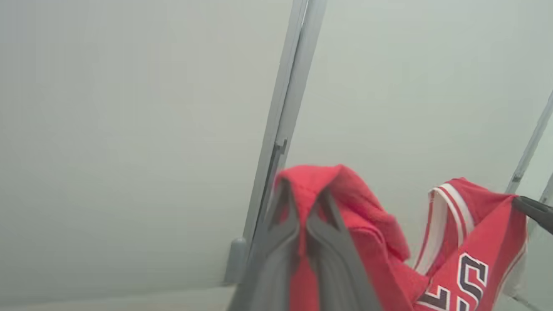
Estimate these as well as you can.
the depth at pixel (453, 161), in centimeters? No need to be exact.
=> 96 centimeters
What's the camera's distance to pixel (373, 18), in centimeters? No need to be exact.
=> 68 centimeters
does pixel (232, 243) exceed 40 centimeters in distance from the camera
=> yes
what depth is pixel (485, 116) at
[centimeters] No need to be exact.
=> 92 centimeters
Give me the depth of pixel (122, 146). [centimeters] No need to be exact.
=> 61 centimeters
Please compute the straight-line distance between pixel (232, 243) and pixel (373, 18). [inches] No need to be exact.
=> 25 inches
